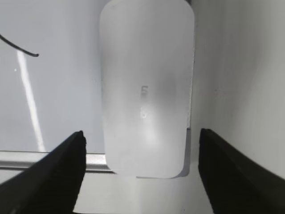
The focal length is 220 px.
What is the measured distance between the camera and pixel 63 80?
0.180 metres

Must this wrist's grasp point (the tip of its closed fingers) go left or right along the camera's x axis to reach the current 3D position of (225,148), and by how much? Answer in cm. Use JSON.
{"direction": "right", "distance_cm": 3.7}

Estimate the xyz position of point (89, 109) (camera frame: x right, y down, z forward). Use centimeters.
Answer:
(-4.6, 0.9, 18.5)

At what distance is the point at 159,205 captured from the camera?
221 millimetres

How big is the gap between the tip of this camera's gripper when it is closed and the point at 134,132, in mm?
38

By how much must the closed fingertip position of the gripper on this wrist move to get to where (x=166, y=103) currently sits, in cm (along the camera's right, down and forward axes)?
(1.7, -2.2, 2.9)

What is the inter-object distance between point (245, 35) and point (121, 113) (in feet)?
0.367

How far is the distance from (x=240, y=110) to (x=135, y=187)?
0.123m

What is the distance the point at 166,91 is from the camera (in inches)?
5.82

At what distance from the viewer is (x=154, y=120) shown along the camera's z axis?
0.155 meters

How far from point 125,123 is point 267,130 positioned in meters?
0.125

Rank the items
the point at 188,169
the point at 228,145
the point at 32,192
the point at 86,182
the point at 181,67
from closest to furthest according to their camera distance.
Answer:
1. the point at 32,192
2. the point at 228,145
3. the point at 181,67
4. the point at 188,169
5. the point at 86,182

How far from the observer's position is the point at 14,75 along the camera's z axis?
0.598 ft

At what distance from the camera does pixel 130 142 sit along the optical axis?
0.161m

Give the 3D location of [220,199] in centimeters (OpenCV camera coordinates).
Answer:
(3.3, 4.3, 9.3)

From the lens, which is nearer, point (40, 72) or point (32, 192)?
point (32, 192)

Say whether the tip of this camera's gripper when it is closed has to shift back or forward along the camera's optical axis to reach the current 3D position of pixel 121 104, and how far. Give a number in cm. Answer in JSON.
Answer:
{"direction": "forward", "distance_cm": 3.2}

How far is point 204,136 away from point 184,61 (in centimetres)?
5.3

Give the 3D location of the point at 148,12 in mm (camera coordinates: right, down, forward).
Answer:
(3, -53, 136)

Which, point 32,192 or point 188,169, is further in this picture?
point 188,169

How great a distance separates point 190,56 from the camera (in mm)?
139

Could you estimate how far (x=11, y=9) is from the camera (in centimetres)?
16.7

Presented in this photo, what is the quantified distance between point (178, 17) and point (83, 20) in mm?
73

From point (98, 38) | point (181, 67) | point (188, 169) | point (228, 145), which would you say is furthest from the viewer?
point (188, 169)

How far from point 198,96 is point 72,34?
0.371ft

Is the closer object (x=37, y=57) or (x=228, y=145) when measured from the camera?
(x=228, y=145)

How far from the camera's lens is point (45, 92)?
0.604 feet
